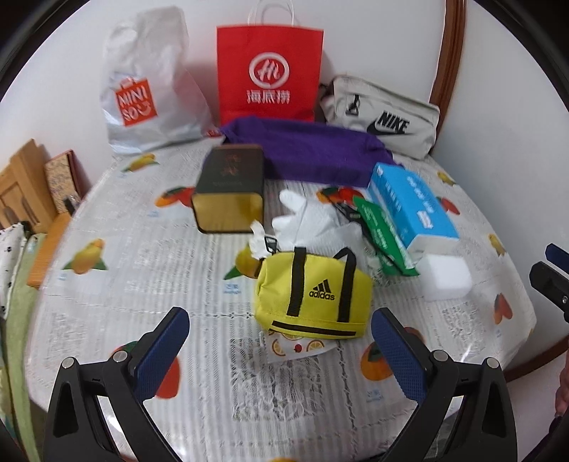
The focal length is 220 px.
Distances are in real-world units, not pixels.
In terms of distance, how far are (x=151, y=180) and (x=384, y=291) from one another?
0.396m

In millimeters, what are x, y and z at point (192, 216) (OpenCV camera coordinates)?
(-119, -41, 274)

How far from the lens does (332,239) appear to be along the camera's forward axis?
20.7 cm

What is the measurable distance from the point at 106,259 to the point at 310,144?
1.423 feet

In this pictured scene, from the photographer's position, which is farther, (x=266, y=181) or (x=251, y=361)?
(x=266, y=181)

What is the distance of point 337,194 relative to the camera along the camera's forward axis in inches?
12.94

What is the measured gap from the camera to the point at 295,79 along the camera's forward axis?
14.76 inches

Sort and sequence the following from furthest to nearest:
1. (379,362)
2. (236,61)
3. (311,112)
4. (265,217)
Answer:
(311,112)
(236,61)
(265,217)
(379,362)

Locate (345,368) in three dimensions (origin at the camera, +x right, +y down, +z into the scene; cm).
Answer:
(5.8, 10.9, 16.8)

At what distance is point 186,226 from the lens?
263 mm

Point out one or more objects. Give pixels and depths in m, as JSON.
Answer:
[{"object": "yellow pouch", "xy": [312, 296], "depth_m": 0.181}, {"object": "purple cloth", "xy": [312, 151], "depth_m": 0.403}]

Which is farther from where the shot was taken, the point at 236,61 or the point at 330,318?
the point at 236,61

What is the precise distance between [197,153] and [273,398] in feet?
1.395

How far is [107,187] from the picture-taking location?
0.312 m

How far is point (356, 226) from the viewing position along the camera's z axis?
0.693ft

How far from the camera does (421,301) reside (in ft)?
0.704

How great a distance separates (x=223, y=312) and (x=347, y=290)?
0.382ft

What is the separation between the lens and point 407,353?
0.226 ft
